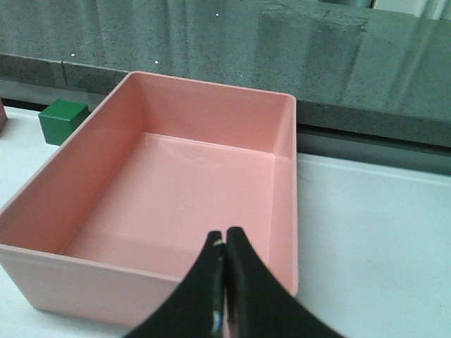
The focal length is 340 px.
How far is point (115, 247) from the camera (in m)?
0.376
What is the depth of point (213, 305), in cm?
7.2
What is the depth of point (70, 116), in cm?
49.8
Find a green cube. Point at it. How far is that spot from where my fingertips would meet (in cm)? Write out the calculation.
Where the fingertips would meet: at (230, 255), depth ≈ 11.7 cm
Green cube: at (60, 119), depth ≈ 49.4 cm
Forward = object depth − fingertip depth = 49.4 − 11.7 = 37.7 cm
Right of the fingertips ≈ -23.9 cm
Down from the fingertips ≈ -9.2 cm
Distance = √(forward² + right² + down²) = √(37.7² + (-23.9)² + (-9.2)²) = 45.6 cm
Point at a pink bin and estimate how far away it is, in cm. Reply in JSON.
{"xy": [177, 158], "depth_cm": 50.9}
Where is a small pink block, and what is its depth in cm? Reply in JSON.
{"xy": [2, 109], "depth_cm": 53.7}
